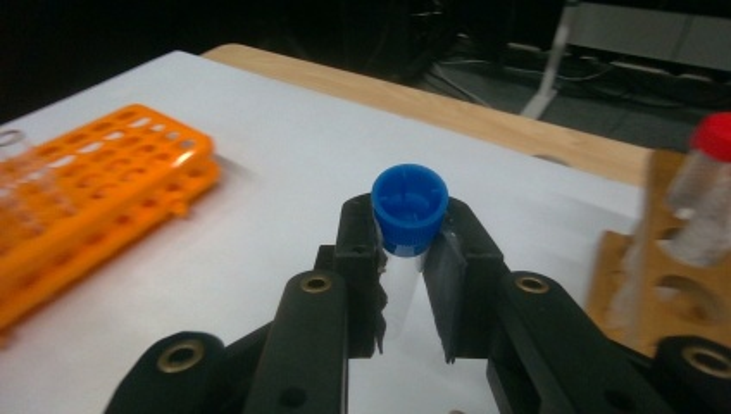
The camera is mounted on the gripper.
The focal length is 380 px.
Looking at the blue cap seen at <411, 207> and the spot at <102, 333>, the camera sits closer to the blue cap seen at <411, 207>.
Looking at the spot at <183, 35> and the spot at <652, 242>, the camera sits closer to the spot at <652, 242>.
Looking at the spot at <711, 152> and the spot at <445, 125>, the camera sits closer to the spot at <711, 152>.
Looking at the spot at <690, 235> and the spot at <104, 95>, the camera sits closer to the spot at <690, 235>.
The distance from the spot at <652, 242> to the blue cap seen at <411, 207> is 15 cm.
